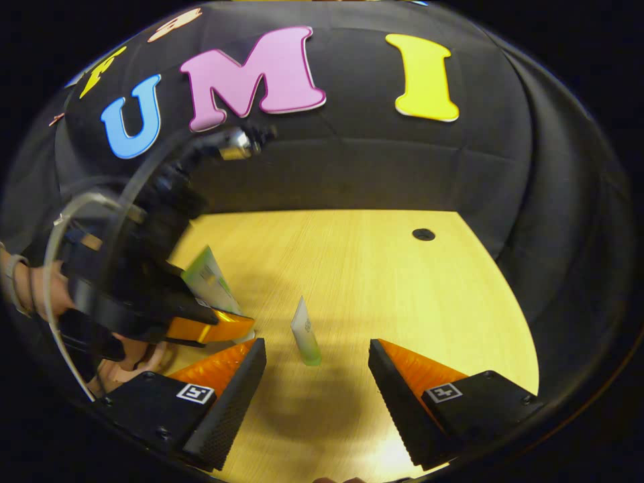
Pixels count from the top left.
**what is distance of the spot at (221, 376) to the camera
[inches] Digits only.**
3.1

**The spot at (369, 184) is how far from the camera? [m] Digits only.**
0.511

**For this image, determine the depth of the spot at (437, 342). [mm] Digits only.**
218

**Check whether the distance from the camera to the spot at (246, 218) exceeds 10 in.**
Yes

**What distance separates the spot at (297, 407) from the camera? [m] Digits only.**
0.166

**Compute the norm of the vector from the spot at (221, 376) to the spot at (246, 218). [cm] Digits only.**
58.8

